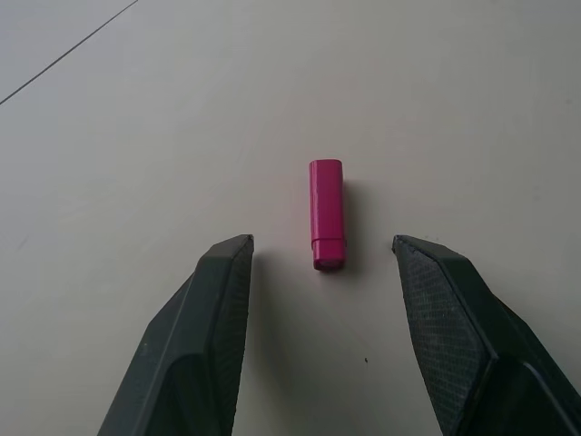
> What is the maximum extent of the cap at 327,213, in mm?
roughly 32 millimetres
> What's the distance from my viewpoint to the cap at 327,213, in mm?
roughly 98 millimetres
